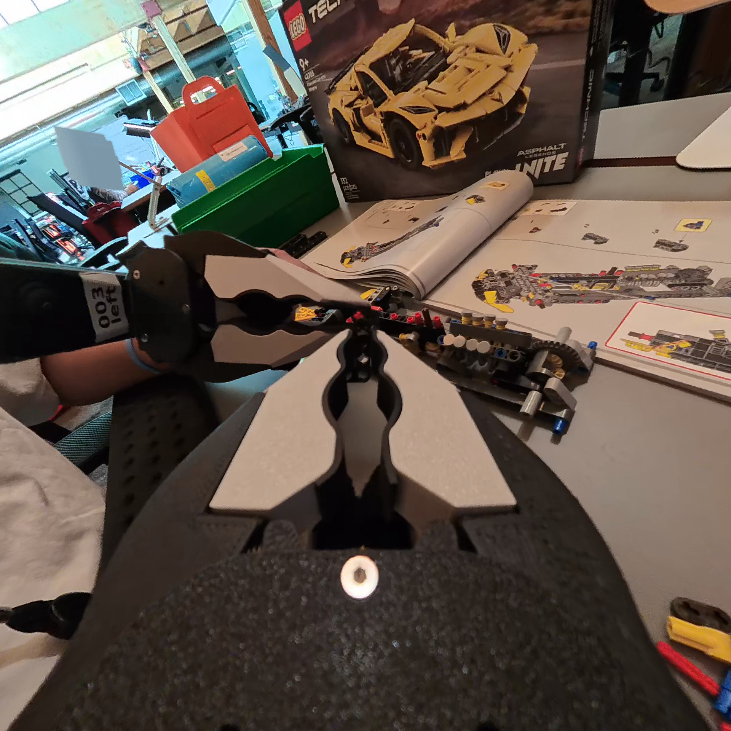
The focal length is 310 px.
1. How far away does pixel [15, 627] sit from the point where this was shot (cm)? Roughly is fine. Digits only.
16
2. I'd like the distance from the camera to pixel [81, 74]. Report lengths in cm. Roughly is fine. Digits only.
439
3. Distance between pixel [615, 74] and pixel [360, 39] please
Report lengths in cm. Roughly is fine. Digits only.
231
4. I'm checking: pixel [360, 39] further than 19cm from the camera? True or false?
true
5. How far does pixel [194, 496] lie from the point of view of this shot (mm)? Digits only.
66
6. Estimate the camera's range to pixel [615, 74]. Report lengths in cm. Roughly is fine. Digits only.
173
